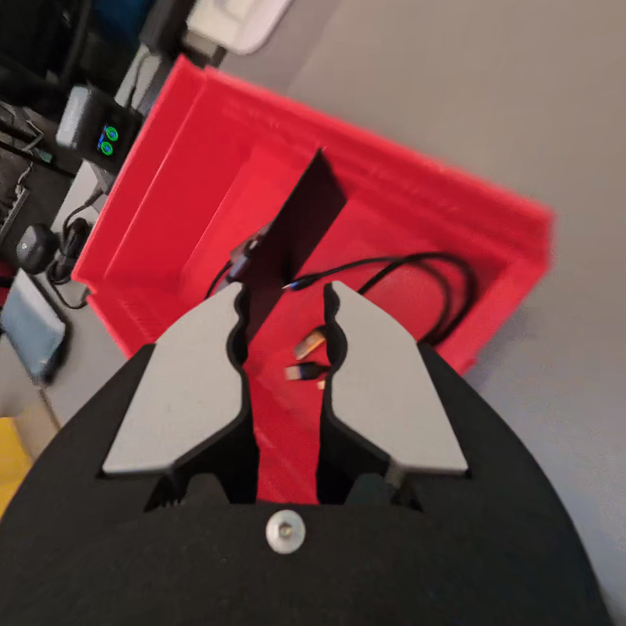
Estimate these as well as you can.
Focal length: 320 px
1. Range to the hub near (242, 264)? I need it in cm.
23 centimetres.
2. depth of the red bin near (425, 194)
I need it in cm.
18 centimetres.
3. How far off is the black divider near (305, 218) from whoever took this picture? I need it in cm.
25 centimetres.
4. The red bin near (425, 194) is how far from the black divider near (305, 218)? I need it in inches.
4 inches.
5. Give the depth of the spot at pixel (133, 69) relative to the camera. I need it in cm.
44 centimetres.
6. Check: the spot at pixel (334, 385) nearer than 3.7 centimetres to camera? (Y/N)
N.
